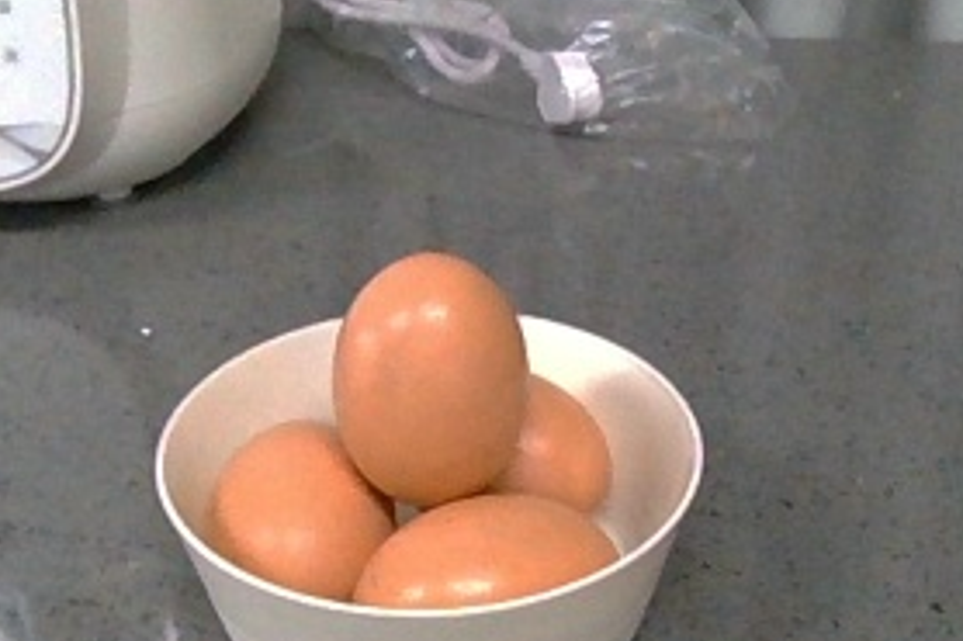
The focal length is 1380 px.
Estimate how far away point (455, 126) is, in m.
0.603
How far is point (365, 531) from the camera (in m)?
0.297
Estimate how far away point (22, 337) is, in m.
0.439
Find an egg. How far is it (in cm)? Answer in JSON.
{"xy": [431, 351], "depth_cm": 28.2}
